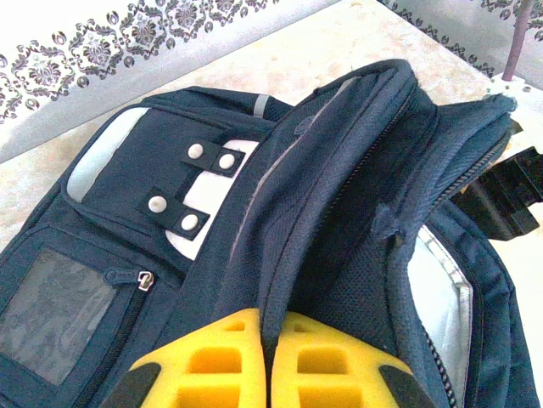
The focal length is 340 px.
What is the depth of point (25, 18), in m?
0.308
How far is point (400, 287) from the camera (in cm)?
7.7
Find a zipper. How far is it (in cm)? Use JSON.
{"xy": [115, 276], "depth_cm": 25.7}
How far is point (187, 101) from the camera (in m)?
0.339
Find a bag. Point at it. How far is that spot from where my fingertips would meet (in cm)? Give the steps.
Where the fingertips would meet: pixel (268, 328), depth ≈ 9.4 cm
Bag: pixel (209, 204), depth ≈ 27.5 cm
Forward = object depth - fingertip depth = 27.5 - 9.4 = 18.1 cm
Right of the fingertips ≈ -4.7 cm
Down from the fingertips ≈ -3.6 cm
Straight-line distance = sqrt(forward^2 + right^2 + down^2) = sqrt(18.1^2 + (-4.7)^2 + (-3.6)^2) = 19.0 cm
